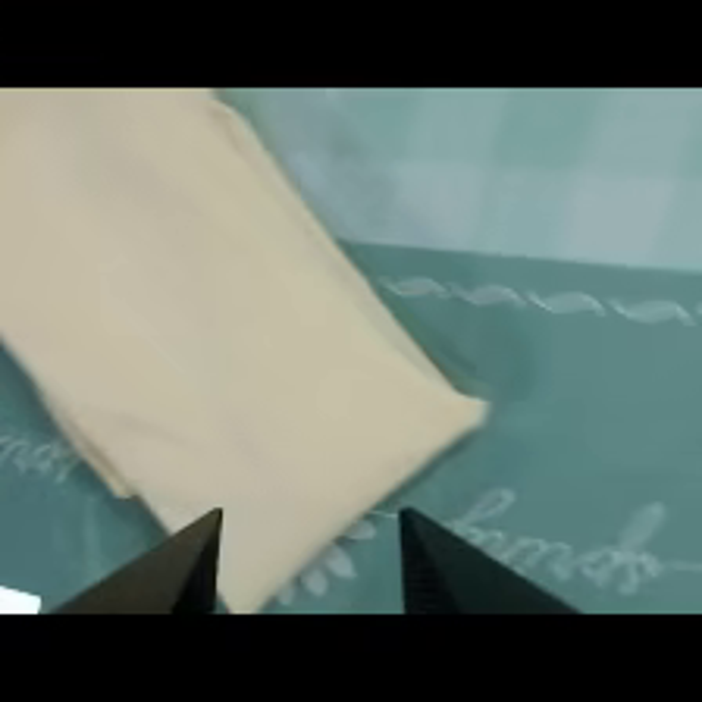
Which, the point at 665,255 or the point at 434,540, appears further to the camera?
the point at 665,255

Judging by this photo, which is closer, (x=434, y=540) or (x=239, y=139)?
(x=434, y=540)

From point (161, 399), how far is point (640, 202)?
0.829 feet

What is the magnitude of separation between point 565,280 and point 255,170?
0.523ft

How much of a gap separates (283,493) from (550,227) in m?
0.183

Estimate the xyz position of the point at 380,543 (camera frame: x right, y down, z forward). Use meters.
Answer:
(0.040, 0.080, 0.374)

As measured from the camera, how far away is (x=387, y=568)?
1.226 ft

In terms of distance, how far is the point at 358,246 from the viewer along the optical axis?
1.172 feet

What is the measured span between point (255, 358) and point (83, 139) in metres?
0.156

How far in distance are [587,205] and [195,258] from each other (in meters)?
0.193

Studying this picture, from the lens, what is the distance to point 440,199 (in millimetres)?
340

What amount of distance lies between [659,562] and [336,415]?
16.1 cm

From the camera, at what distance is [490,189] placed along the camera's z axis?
0.332 m

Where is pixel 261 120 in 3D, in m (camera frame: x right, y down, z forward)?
(-0.022, -0.137, 0.365)

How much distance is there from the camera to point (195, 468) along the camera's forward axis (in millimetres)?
389

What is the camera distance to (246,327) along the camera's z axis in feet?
1.224

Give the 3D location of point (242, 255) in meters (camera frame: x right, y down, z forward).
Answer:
(-0.032, -0.069, 0.370)

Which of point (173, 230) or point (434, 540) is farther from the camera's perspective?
point (173, 230)

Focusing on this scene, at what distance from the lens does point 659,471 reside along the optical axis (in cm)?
32.0

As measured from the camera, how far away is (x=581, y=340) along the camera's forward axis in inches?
12.83

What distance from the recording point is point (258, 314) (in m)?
0.370
